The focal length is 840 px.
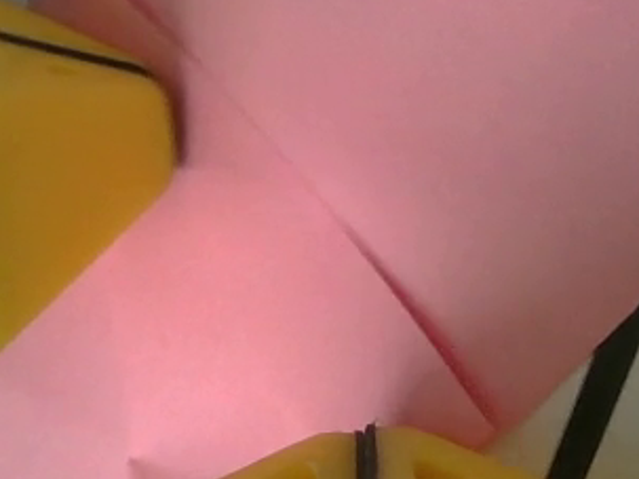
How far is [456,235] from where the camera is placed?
9.3cm

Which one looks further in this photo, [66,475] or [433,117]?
[66,475]

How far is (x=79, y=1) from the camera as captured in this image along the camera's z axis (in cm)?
12.4

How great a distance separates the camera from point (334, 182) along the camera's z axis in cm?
10.2

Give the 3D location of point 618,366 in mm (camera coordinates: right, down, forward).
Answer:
(31, 13, 85)

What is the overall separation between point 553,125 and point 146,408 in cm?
8.2

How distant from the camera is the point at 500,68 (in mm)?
85

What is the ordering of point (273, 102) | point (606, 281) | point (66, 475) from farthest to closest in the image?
point (66, 475) → point (273, 102) → point (606, 281)

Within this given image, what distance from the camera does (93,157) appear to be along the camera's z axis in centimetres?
10.2

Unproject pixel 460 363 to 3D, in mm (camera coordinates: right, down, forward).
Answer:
(16, 14, 97)

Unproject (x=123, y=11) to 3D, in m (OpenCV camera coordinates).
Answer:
(-0.028, -0.033, 0.118)

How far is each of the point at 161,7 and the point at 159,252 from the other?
0.036 meters

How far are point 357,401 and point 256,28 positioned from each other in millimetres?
49

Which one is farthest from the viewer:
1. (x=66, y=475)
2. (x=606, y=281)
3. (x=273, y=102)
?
(x=66, y=475)

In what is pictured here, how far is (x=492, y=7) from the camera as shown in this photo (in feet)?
0.276

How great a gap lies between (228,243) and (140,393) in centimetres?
3.5

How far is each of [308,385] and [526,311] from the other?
0.034 m

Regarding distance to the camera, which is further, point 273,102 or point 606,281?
point 273,102

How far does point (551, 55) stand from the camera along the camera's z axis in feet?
0.267

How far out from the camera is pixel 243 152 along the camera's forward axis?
0.361ft

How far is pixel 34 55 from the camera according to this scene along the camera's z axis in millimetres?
103
